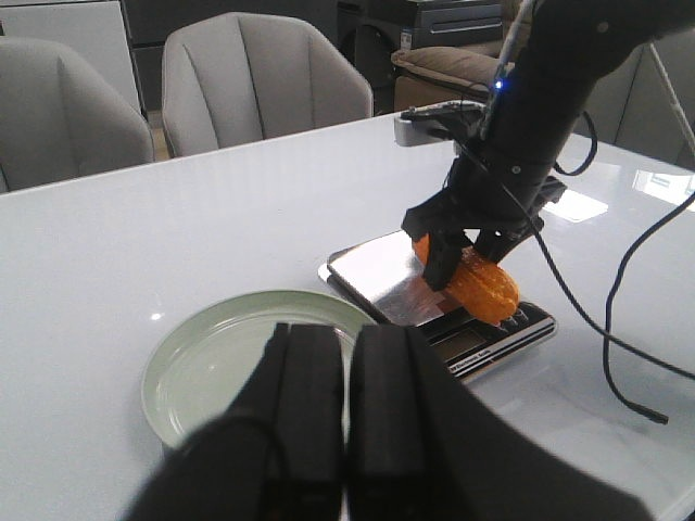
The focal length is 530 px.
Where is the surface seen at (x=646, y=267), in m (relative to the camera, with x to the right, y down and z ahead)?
(0.331, 0.035, 0.596)

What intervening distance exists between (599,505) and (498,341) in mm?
412

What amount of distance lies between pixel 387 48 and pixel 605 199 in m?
1.598

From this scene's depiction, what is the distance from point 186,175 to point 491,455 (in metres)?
0.809

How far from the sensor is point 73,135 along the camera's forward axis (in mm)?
1015

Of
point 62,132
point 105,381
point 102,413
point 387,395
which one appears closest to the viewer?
point 387,395

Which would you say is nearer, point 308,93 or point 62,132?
point 62,132

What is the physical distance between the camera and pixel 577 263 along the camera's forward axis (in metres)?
0.605

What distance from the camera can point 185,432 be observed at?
1.263ft

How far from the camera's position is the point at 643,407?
0.423m

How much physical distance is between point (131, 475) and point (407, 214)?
0.896 feet

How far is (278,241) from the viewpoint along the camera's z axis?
64.7 cm

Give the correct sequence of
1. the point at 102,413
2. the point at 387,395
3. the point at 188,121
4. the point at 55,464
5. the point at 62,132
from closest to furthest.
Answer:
the point at 387,395 → the point at 55,464 → the point at 102,413 → the point at 62,132 → the point at 188,121

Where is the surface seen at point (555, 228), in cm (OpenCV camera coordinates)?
(26.0, -1.0, 67.3)

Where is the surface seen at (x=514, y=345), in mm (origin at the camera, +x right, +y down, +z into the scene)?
(141, 93, 454)

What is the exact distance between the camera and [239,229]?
67.4 centimetres

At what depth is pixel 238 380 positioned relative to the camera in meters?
0.435

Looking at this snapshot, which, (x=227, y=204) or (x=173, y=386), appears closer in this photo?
(x=173, y=386)

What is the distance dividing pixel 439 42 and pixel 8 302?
1873mm

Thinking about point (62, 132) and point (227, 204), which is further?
point (62, 132)

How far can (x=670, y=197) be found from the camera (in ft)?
2.459

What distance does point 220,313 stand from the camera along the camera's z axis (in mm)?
490
